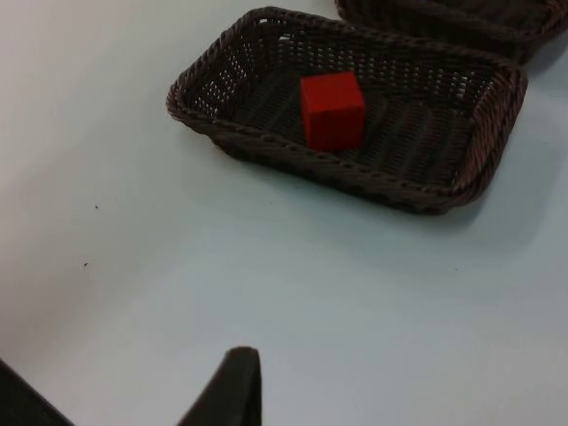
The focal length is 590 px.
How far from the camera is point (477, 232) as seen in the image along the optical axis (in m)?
0.489

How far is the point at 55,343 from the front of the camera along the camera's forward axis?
1.447ft

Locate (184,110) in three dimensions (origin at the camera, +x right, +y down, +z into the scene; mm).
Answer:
(-87, -90, 520)

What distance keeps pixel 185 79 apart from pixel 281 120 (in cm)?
9.9

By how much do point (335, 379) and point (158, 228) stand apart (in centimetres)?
20.6

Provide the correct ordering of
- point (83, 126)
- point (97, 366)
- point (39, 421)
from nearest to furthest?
point (39, 421), point (97, 366), point (83, 126)

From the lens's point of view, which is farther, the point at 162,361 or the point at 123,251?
the point at 123,251

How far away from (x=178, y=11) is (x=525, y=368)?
1.926ft

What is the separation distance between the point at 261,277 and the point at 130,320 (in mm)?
106

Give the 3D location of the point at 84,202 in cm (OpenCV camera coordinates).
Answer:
(-18.2, -0.9, 53.9)

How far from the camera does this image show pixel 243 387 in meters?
0.093

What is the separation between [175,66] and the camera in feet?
2.217

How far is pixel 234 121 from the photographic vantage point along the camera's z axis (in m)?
0.583

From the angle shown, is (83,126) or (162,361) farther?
(83,126)

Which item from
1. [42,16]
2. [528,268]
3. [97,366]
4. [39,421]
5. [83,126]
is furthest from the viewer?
[42,16]

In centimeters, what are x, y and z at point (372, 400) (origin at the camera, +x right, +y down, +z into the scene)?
(6.0, 12.7, 39.7)

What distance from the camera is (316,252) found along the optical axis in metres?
0.485

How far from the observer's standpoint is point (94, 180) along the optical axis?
0.557 meters

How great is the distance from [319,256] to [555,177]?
22.7cm

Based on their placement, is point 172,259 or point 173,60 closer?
point 172,259

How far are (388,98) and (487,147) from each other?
5.80 inches

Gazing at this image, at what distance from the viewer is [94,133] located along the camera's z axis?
23.76 inches

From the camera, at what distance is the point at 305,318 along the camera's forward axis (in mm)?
442
